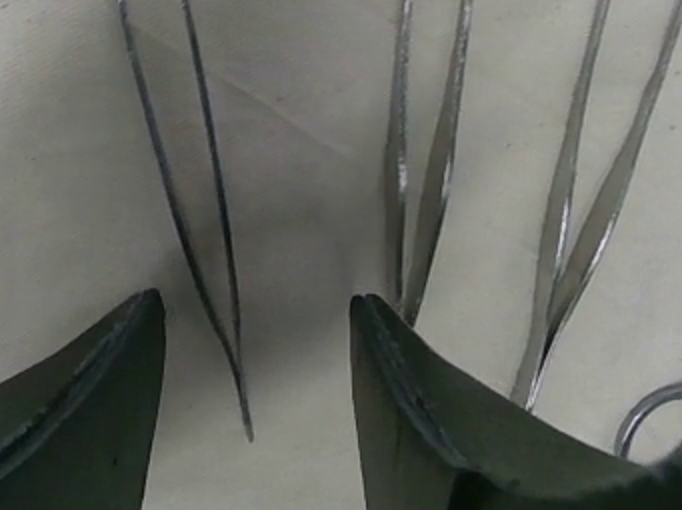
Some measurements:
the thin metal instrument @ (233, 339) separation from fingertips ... 1 centimeter
